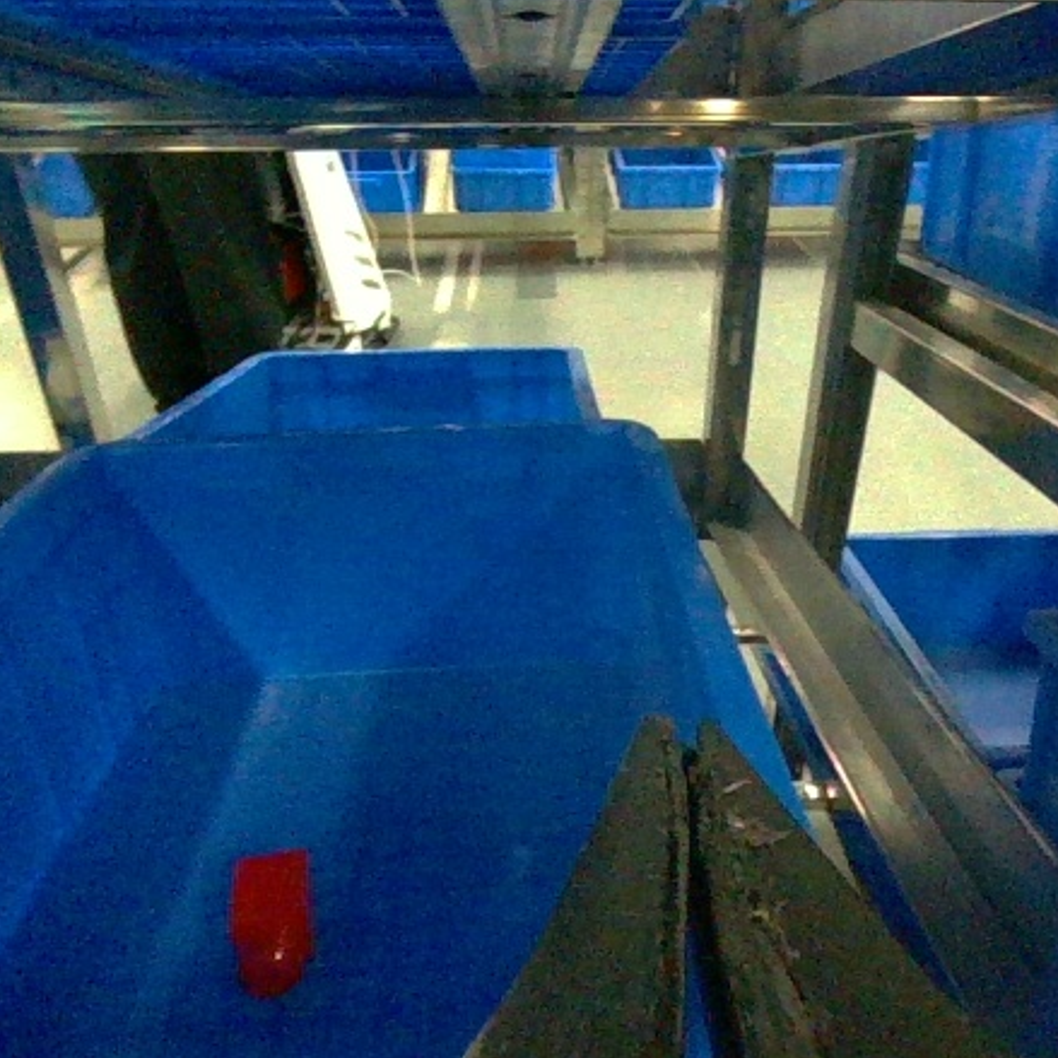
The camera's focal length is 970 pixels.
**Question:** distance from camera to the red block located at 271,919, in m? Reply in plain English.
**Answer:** The camera sees the red block located at 271,919 at a depth of 0.397 m.

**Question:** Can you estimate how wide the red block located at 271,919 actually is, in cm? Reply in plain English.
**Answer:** The width of the red block located at 271,919 is 3.3 cm.

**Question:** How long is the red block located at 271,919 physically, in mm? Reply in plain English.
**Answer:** A ruler laid along the red block located at 271,919 would read about 57 mm.

